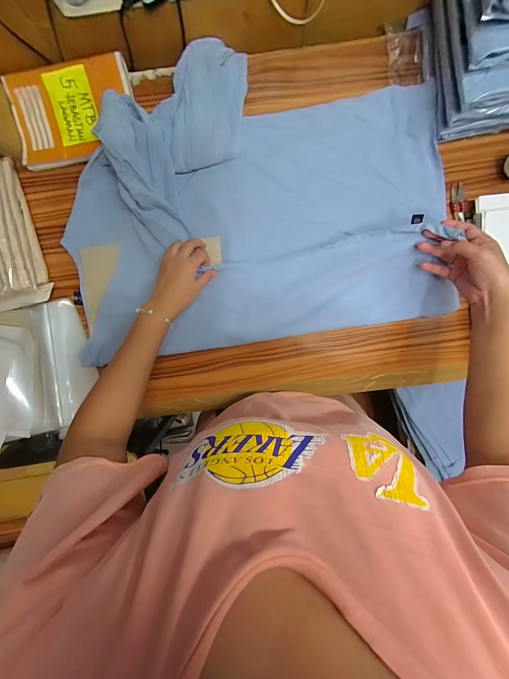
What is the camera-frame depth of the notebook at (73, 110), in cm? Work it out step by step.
Opposite edges: (14, 119), (133, 93)
Real span across the line of sight ≈ 20.5 cm
Span in the image = √((133 - 14)² + (119 - 93)²) = 122 px
Focal length ≈ 260 px
Depth = focal length × real span / span in the image = 260 × 20.5 / 122 = 43.7 cm
